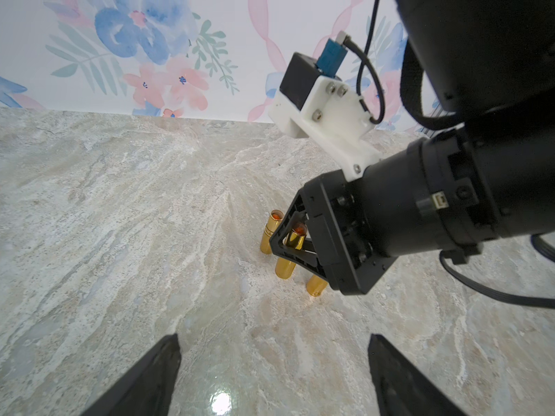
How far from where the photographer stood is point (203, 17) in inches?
15.75

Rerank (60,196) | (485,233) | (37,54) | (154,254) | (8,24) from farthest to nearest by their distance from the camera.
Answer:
(37,54)
(8,24)
(60,196)
(154,254)
(485,233)

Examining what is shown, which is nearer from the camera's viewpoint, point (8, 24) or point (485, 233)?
point (485, 233)

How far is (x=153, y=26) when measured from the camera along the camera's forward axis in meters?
0.385

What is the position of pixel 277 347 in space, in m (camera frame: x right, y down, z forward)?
(0.000, 0.127, 0.225)

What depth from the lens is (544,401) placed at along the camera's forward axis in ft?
0.827

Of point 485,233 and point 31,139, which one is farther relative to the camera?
point 31,139

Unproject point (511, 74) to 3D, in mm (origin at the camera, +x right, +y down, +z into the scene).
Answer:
(76, -41, 77)

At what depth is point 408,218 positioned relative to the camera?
122mm

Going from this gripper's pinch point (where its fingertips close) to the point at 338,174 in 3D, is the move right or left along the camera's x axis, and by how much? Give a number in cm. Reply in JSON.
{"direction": "right", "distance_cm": 3.7}

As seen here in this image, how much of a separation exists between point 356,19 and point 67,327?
640 millimetres

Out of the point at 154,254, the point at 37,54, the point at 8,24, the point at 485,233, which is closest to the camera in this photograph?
the point at 485,233

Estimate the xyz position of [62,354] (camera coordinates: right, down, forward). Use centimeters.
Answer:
(-17.3, 11.0, 18.3)

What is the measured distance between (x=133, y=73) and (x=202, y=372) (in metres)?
0.460

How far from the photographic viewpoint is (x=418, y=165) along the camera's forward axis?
4.70 inches

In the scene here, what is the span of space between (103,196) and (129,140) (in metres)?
0.126

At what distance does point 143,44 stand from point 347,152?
17.01 inches

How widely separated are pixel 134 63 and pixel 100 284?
1.195ft

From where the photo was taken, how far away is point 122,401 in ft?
0.195

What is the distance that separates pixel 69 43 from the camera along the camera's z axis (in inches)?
14.31

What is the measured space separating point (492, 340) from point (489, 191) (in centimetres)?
30.3

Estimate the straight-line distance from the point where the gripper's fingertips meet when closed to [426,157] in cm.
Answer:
10.9

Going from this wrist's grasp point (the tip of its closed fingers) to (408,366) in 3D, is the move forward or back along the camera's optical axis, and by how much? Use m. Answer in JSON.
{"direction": "back", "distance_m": 0.020}

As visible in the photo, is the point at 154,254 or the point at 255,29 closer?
the point at 154,254

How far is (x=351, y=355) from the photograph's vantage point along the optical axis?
237mm

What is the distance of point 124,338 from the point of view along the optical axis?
0.655 feet

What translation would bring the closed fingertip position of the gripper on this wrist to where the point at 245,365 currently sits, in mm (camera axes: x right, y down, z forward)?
(-28, 82, 113)
